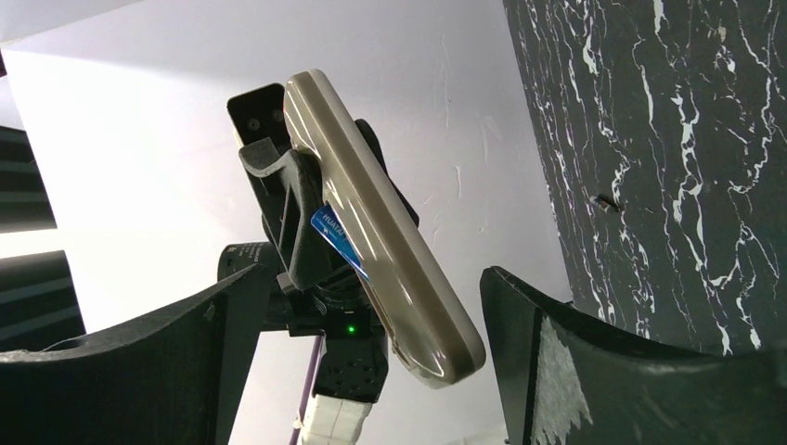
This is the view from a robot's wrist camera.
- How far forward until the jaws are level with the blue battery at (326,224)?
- 0.013 meters
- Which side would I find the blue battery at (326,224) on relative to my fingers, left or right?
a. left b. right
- a.
